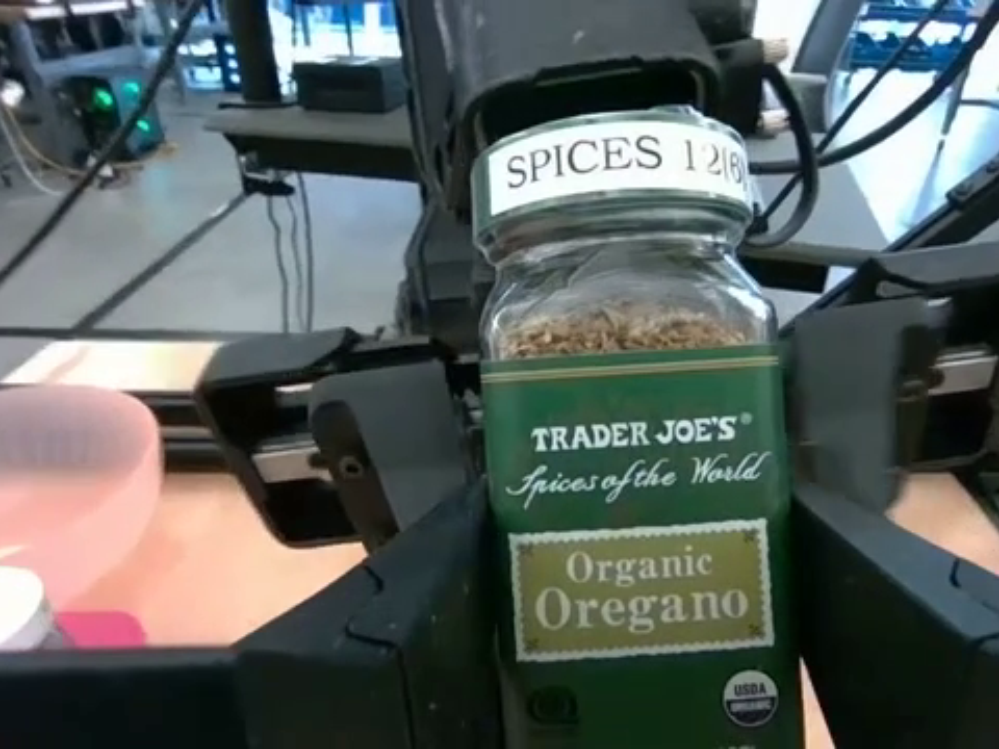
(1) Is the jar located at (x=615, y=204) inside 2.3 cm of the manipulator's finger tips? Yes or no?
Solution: No
